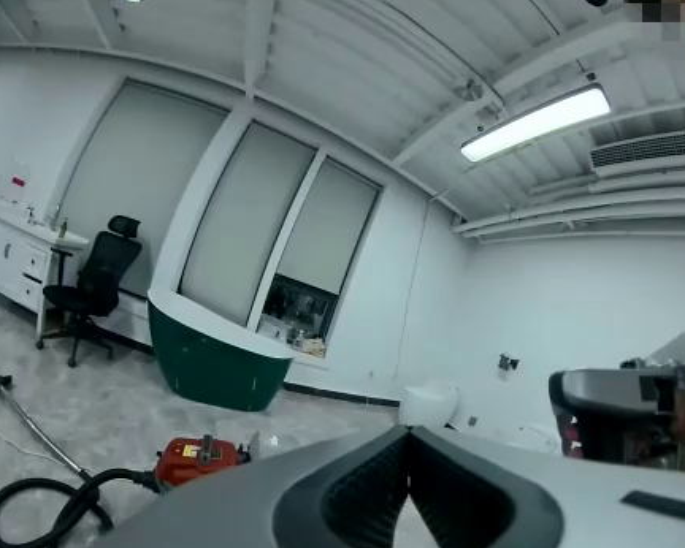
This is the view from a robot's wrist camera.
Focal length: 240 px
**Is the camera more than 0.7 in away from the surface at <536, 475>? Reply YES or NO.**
YES

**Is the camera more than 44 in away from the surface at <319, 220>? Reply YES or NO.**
YES

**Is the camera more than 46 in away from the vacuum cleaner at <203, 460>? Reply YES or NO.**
NO

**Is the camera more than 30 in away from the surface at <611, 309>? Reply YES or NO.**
YES

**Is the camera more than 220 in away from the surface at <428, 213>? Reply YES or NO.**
NO

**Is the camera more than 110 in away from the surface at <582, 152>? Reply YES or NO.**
NO

